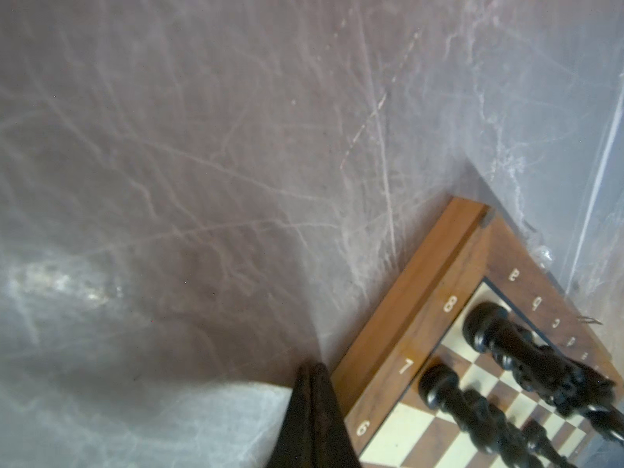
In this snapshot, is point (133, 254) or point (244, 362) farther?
point (244, 362)

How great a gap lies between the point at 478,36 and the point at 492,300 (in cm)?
8.2

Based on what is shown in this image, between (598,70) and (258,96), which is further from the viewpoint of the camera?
(598,70)

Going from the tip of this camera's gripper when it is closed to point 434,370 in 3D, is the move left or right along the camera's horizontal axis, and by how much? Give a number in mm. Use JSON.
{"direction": "right", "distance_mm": 44}

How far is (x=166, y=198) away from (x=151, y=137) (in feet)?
0.043

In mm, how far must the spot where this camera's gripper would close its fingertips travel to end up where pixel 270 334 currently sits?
24

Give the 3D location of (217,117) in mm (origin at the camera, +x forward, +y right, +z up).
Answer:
(62, -23, 26)

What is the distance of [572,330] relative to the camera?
0.124 m

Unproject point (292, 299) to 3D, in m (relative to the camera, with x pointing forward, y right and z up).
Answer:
(0.085, -0.007, -0.020)

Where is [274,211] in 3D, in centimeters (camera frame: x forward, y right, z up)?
(7.4, -1.1, 0.6)

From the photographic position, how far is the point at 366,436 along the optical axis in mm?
92

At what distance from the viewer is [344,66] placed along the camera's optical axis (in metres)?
0.068

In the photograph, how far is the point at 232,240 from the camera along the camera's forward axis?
0.238ft

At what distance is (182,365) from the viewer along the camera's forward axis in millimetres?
79

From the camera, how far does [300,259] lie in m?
0.082

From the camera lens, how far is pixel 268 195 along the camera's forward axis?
0.072 m

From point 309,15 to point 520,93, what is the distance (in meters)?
0.080

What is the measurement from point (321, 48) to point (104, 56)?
47mm

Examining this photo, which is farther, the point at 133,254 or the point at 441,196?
the point at 441,196

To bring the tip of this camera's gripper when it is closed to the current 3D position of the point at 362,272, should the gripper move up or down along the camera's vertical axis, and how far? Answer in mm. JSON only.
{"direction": "up", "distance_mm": 37}

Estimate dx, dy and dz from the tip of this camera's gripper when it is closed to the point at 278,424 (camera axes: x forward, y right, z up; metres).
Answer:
(0.006, -0.012, -0.018)

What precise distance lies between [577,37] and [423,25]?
6.9 cm

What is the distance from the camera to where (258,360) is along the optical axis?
0.291 feet

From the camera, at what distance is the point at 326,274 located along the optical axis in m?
0.087

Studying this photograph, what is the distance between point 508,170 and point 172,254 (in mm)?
121
